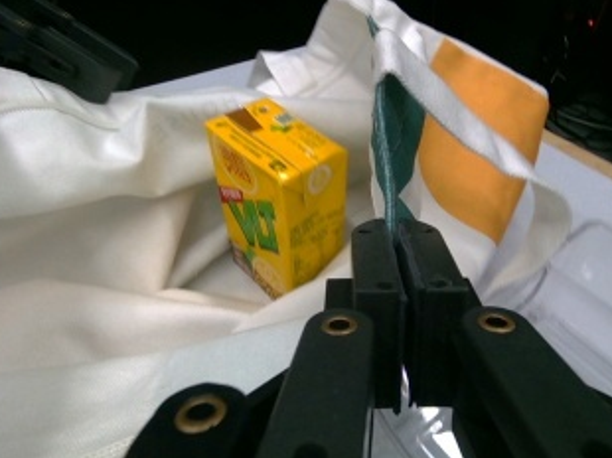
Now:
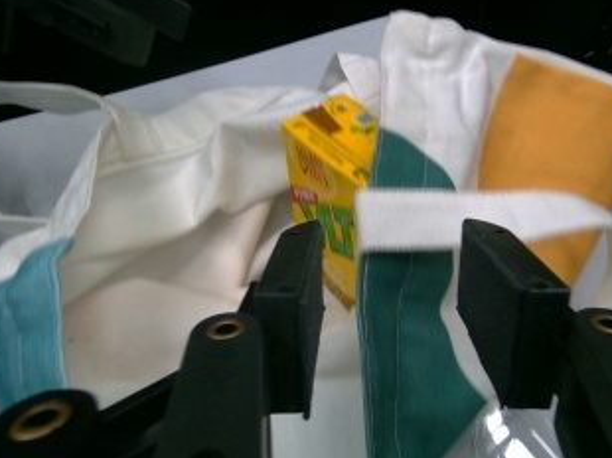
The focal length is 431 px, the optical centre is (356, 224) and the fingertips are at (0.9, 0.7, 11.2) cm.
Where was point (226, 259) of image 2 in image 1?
[146, 254]
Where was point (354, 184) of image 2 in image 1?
[271, 176]
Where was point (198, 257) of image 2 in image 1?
[111, 249]
